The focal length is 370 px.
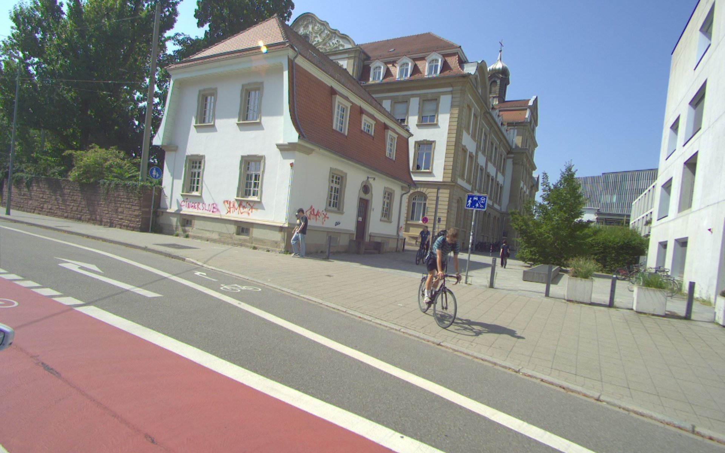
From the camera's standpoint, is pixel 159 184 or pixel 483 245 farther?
pixel 483 245

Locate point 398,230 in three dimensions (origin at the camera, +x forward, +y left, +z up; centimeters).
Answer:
(2395, -223, 36)

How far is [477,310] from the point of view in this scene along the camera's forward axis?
8.21m

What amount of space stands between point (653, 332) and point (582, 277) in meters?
2.63

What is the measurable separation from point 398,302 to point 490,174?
43.2 meters

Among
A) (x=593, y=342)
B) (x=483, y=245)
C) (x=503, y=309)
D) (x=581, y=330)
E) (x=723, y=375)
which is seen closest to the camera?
(x=723, y=375)

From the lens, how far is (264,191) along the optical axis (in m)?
15.7

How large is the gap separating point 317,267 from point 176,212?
32.4 ft

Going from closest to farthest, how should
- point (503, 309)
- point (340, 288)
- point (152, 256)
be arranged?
point (503, 309) → point (340, 288) → point (152, 256)

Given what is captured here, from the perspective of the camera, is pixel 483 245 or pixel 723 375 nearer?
pixel 723 375

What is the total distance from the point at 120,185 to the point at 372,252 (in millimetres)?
13503

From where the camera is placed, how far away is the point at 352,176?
18.7m

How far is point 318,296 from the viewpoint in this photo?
8217 mm

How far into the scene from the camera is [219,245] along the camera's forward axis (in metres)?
15.9

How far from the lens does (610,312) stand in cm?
907

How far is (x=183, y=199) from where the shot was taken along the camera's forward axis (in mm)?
18361

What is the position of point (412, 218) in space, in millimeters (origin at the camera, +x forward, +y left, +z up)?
(36145, -4642, 1714)

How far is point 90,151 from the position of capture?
21.7 meters

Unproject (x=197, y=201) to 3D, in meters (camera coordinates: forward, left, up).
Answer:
(17.83, 7.97, 1.65)

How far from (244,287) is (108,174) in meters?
17.4

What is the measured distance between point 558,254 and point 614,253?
25.6 feet

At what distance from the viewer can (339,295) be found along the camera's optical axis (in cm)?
854

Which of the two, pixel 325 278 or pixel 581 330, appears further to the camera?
pixel 325 278
